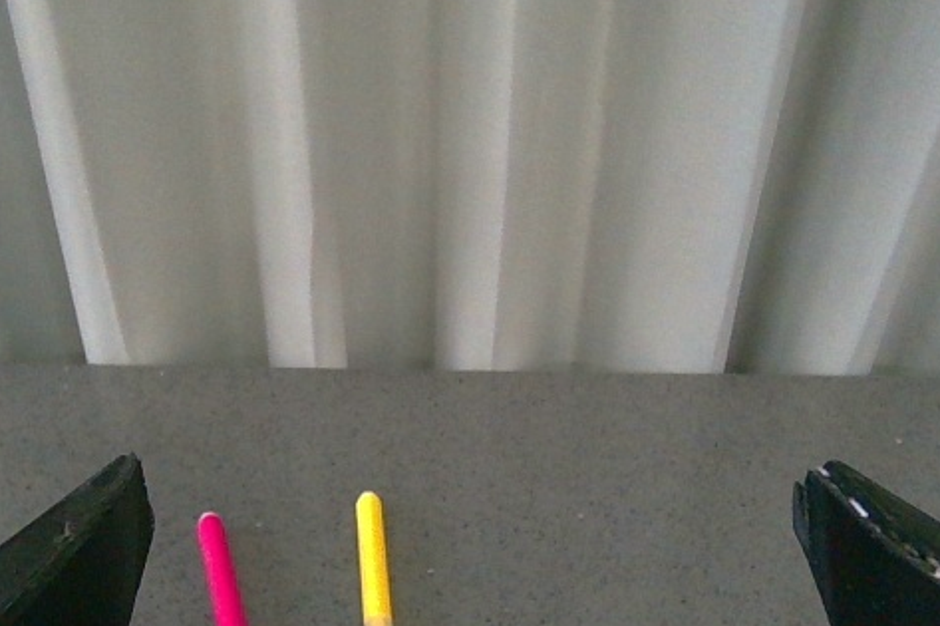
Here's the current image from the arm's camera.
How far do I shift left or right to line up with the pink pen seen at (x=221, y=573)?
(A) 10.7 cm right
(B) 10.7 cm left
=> (B) 10.7 cm left
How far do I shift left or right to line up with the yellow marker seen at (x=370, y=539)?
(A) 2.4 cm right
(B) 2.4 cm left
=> (B) 2.4 cm left
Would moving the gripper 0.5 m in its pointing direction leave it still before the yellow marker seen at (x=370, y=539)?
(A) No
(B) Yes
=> (A) No
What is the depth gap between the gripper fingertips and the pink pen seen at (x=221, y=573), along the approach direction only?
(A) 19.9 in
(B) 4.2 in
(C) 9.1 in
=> (C) 9.1 in
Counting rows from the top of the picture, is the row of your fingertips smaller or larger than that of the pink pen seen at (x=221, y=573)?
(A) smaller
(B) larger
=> (A) smaller
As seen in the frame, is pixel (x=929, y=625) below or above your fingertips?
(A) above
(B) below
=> (B) below
